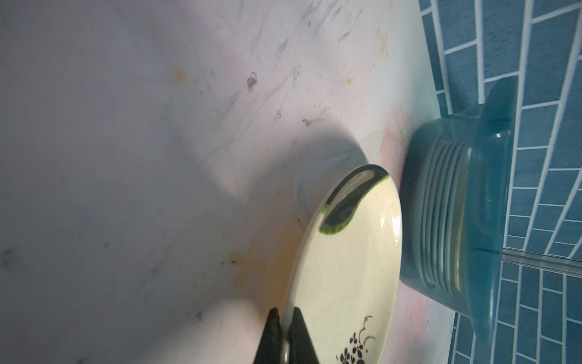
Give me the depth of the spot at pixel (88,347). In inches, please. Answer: 2.5
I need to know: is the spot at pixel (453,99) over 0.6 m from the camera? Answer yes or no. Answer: no
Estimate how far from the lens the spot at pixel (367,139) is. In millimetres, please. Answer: 180
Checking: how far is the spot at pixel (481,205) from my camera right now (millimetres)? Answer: 165
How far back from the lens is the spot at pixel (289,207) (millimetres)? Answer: 119
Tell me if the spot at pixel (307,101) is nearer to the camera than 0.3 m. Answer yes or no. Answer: yes
